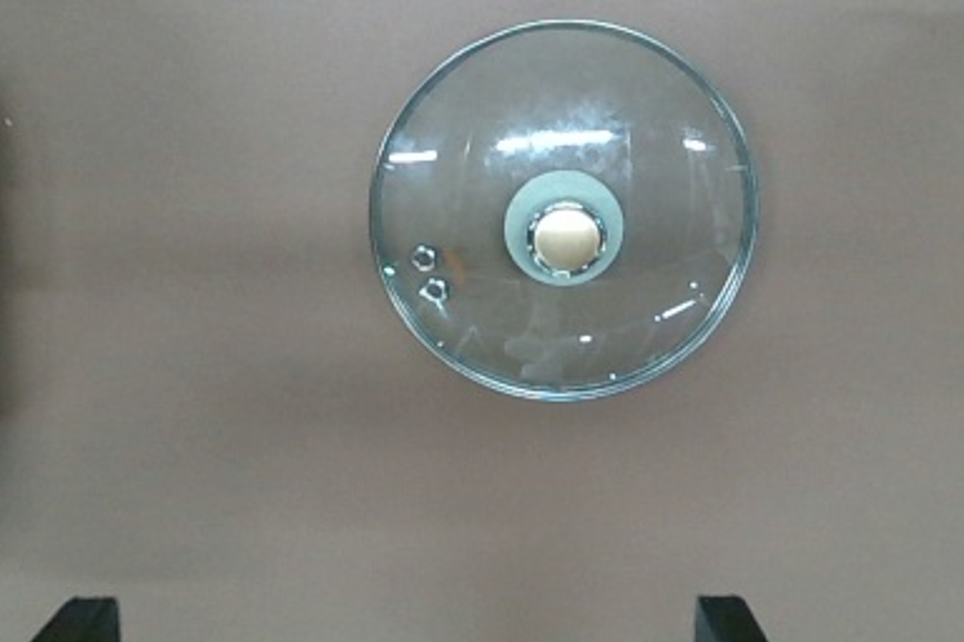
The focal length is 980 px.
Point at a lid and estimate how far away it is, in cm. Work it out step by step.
Position in the image: (561, 191)
Edges: (372, 210), (756, 210)
Size in the image = 756 − 372 = 384 px
True size ≈ 23.5 cm
Distance from the camera = focal length × true size ÷ size in the image = 980 × 23.5 ÷ 384 = 60.0 cm
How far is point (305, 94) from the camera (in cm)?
58.5
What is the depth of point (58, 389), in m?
0.628
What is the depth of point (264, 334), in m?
0.618
